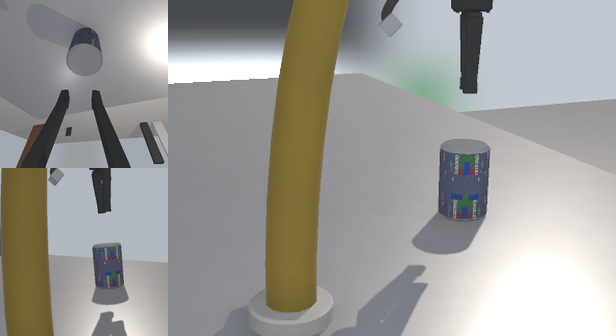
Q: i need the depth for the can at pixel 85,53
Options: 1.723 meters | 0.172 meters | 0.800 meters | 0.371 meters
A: 0.172 meters
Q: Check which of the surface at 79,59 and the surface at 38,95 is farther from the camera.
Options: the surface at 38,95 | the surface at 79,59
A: the surface at 38,95
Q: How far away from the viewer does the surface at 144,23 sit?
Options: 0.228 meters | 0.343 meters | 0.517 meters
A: 0.228 meters
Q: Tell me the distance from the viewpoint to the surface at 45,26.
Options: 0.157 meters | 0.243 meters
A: 0.243 meters
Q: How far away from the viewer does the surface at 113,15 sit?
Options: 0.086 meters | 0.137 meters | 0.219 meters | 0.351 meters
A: 0.219 meters
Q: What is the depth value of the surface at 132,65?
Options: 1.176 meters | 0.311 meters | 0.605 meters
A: 0.311 meters
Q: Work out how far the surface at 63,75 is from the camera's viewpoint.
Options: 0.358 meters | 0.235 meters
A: 0.358 meters
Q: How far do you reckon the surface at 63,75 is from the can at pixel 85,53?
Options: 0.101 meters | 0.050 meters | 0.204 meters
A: 0.204 meters
